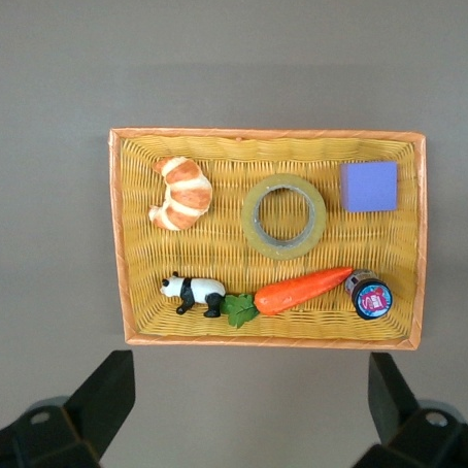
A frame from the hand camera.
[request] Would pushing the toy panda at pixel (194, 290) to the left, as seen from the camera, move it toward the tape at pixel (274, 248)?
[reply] No
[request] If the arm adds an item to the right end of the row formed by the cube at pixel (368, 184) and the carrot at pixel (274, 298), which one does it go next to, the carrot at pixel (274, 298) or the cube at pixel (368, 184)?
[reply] The cube
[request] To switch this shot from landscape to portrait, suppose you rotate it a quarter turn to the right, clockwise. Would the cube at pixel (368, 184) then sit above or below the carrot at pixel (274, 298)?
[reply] Below
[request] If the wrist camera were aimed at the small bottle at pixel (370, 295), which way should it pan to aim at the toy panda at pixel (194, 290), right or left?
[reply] Left
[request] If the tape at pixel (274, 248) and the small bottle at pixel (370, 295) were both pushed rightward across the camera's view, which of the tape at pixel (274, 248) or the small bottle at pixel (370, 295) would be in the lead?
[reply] The small bottle
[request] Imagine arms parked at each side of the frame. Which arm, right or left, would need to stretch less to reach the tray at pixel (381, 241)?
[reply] Right
